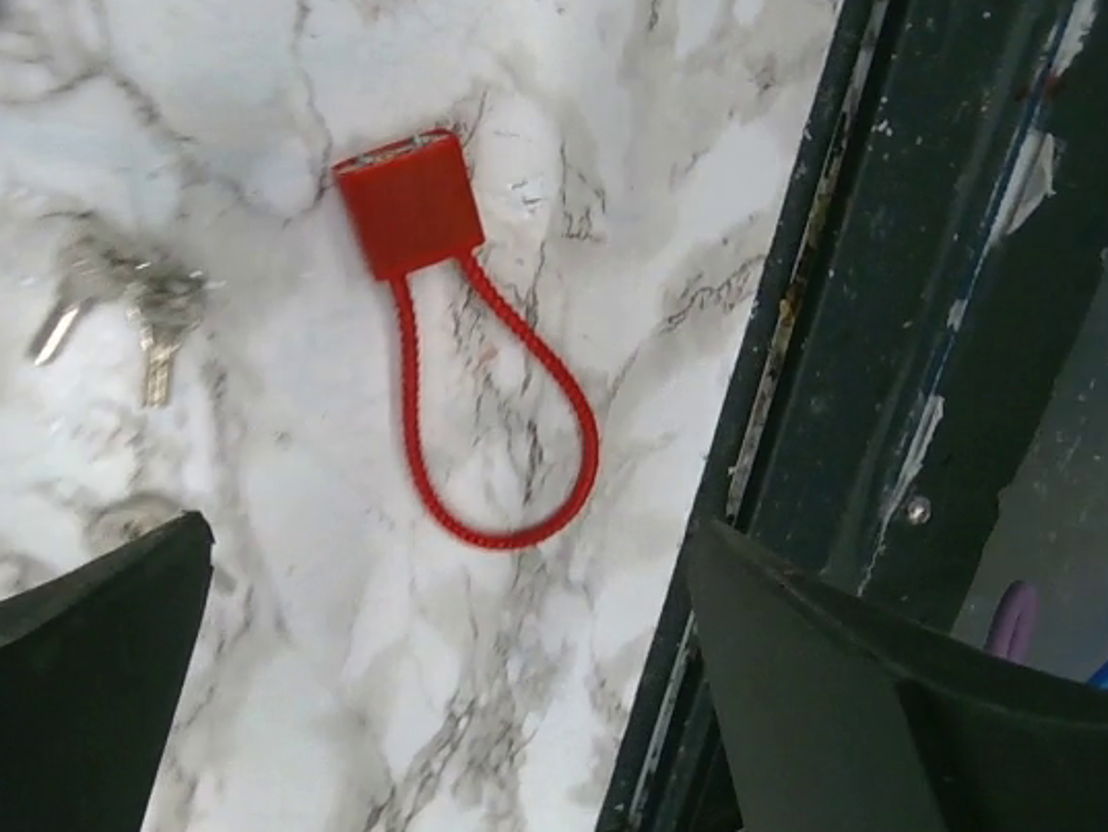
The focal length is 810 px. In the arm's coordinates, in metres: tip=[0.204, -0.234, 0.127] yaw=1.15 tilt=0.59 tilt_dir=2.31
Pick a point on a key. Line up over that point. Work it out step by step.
Key: pixel (164, 292)
Spot straight below the gripper: (372, 390)
Error right in the picture ≈ -0.056 m
Error up in the picture ≈ 0.034 m
Picture right, in the arm's axes = (cos(yaw), sin(yaw)) = (cos(1.15), sin(1.15)) = (0.408, 0.913)
Picture up, in the arm's axes = (-sin(yaw), cos(yaw)) = (-0.913, 0.408)
Move = error right * picture right + error up * picture up = -0.056 * (0.408, 0.913) + 0.034 * (-0.913, 0.408) = (-0.054, -0.037) m
Goal = tip + move = (0.204, -0.234) + (-0.054, -0.037) = (0.150, -0.271) m
Length of the move = sqrt((-0.054)^2 + (-0.037)^2) = 0.065 m
Lined up to begin with (within 0.02 m)? 0.065 >= 0.02, so no
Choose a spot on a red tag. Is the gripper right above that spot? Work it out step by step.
Red tag: pixel (407, 195)
Spot straight below the gripper: (372, 390)
Error right in the picture ≈ 0.009 m
Error up in the picture ≈ 0.059 m
Picture right, in the arm's axes = (cos(yaw), sin(yaw)) = (cos(1.15), sin(1.15)) = (0.408, 0.913)
Picture up, in the arm's axes = (-sin(yaw), cos(yaw)) = (-0.913, 0.408)
Move = error right * picture right + error up * picture up = 0.009 * (0.408, 0.913) + 0.059 * (-0.913, 0.408) = (-0.050, 0.032) m
Goal = tip + move = (0.204, -0.234) + (-0.050, 0.032) = (0.154, -0.202) m
Length of the move = sqrt((-0.050)^2 + 0.032^2) = 0.059 m
Lined up (within 0.02 m)? 0.059 >= 0.02, so no
